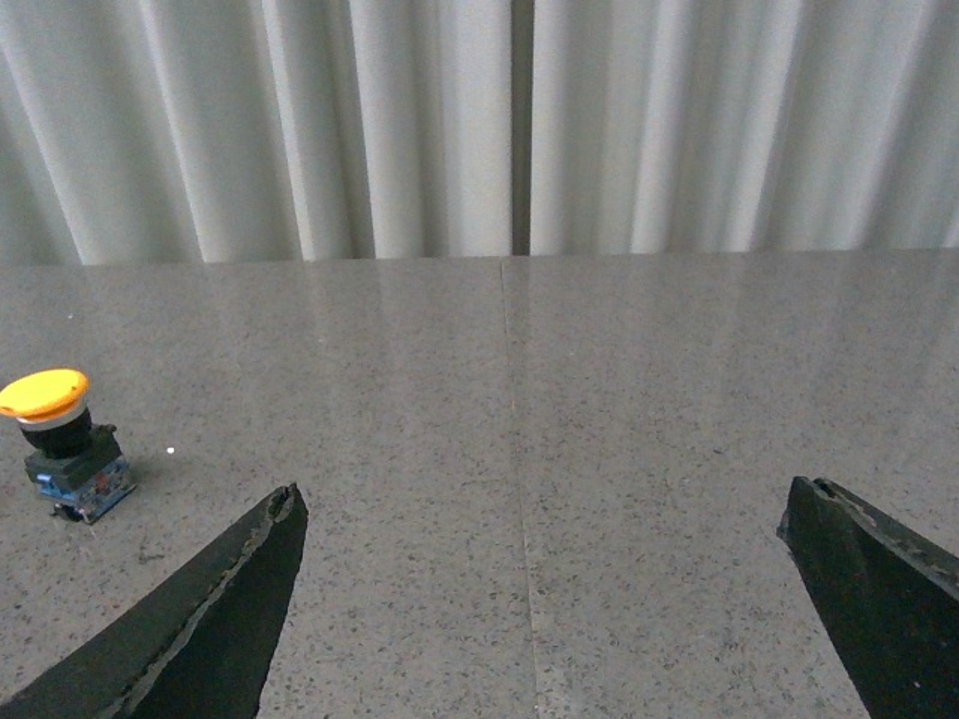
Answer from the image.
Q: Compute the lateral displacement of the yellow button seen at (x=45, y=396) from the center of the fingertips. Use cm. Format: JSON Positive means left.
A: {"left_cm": 22.8}
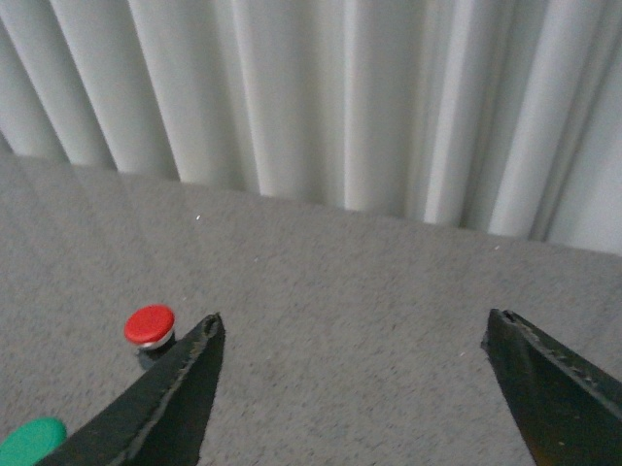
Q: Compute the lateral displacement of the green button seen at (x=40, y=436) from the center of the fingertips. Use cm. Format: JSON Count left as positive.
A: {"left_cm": 17.1}
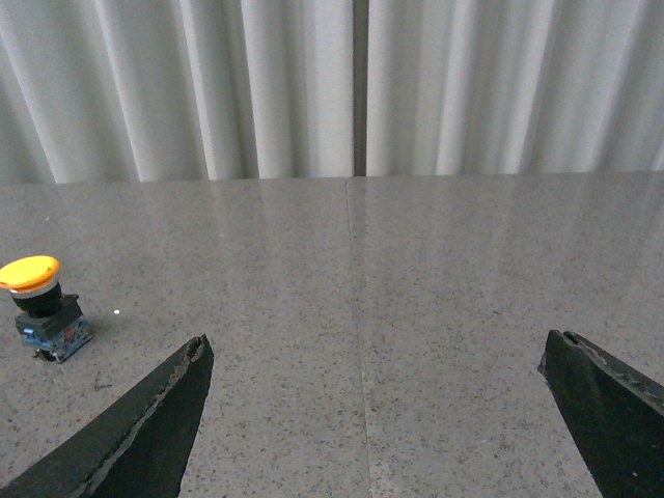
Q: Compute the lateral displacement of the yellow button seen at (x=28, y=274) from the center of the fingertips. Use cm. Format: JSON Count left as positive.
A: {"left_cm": 23.0}
